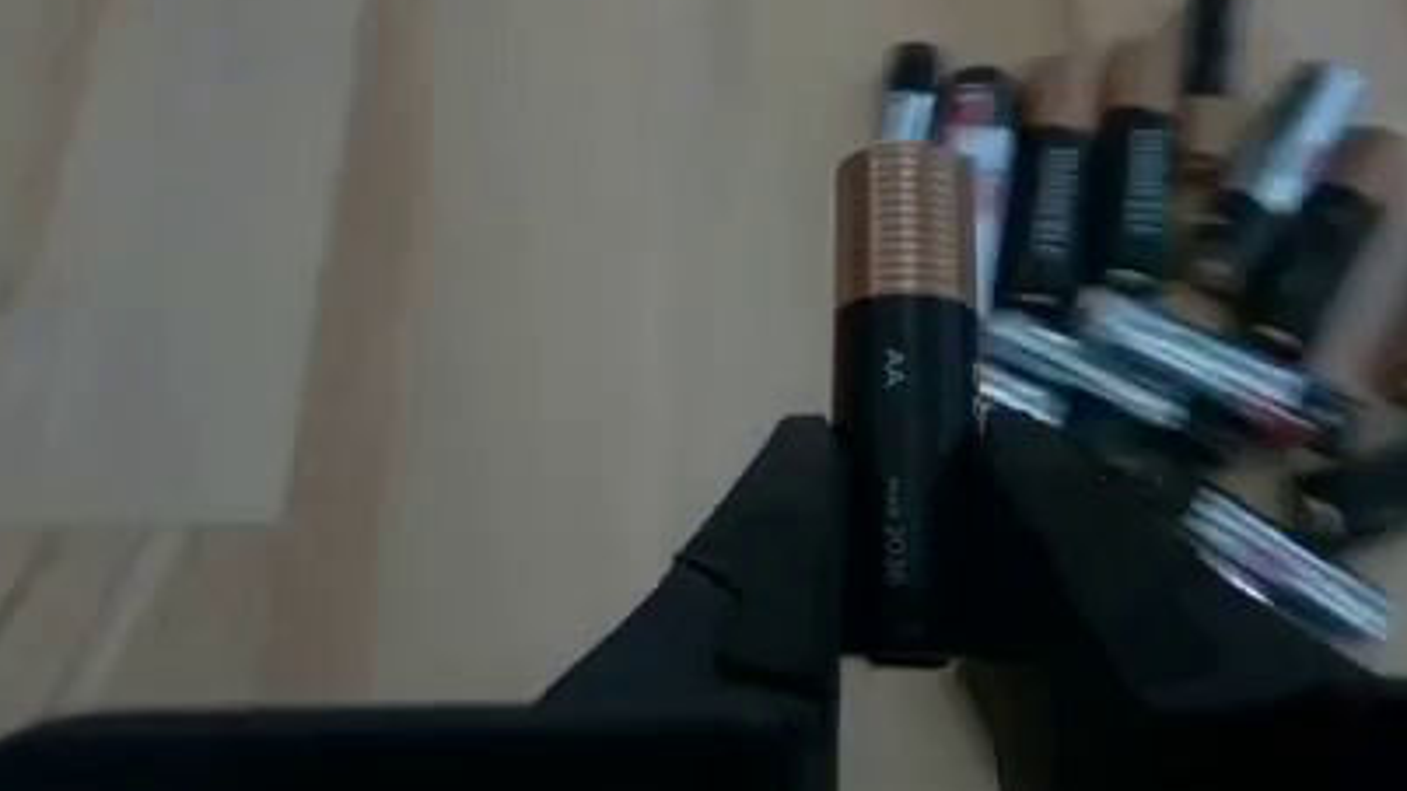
Prompt: In a camera coordinate system whose z axis points into the scene, would the black-copper battery at (x=1366, y=183) sit at a higher z than the black-and-copper battery at (x=904, y=323)? Return JSON.
Response: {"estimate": "yes"}

Prompt: Once the picture is given a quarter turn to the left, is the black-copper battery at (x=1366, y=183) positioned higher or lower than the black-and-copper battery at (x=904, y=323)? Return JSON.
Response: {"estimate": "higher"}

Prompt: Sorting items by how far they are from the camera, closest first, does the black-copper battery at (x=1366, y=183) come after the black-and-copper battery at (x=904, y=323)? Return JSON.
Response: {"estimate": "yes"}

Prompt: Which of the black-and-copper battery at (x=904, y=323) or the black-copper battery at (x=1366, y=183) would come nearer the other if slid leftward in the camera's view? Return JSON.
Response: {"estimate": "the black-copper battery"}

